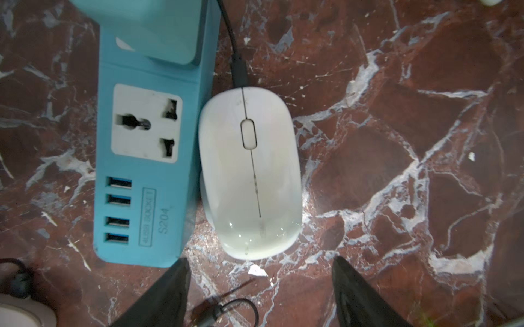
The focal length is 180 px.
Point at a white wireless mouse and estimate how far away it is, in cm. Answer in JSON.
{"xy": [252, 187], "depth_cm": 10.3}
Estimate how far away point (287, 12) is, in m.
0.12
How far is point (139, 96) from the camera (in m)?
0.10
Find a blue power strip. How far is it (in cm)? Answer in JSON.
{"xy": [146, 192], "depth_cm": 10.4}
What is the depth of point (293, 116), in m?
0.13
